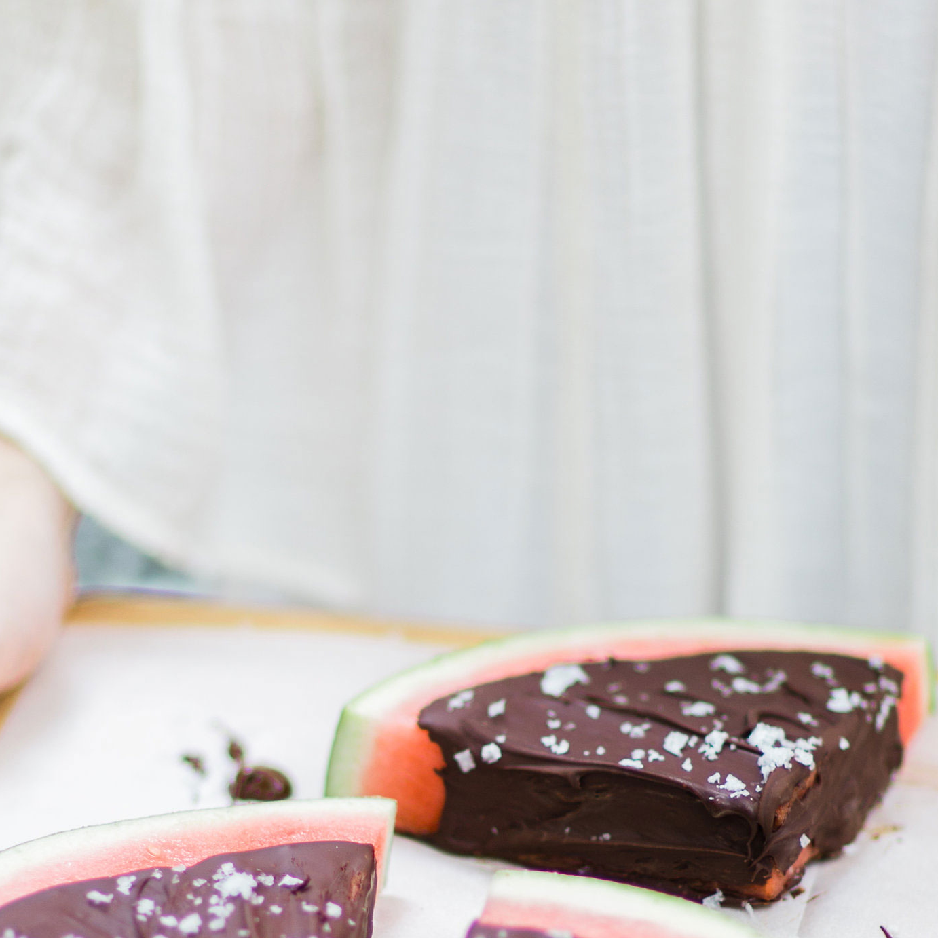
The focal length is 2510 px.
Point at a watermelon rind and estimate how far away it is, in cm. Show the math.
Pixel: (567, 646)
Edges: (338, 736), (923, 640)
Size in the image = sqrt((923 - 338)^2 + (736 - 640)^2) = 593 px
True size ≈ 14.5 cm
Depth = focal length * true size / size in the image = 2510 * 14.5 / 593 = 61.4 cm
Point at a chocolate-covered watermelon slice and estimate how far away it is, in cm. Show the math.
Pixel: (642, 751)
Edges: (328, 768), (913, 732)
Size in the image = sqrt((913 - 328)^2 + (768 - 732)^2) = 586 px
True size ≈ 13.5 cm
Depth = focal length * true size / size in the image = 2510 * 13.5 / 586 = 57.8 cm
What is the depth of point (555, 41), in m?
0.665
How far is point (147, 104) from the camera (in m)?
0.659
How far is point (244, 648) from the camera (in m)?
0.665
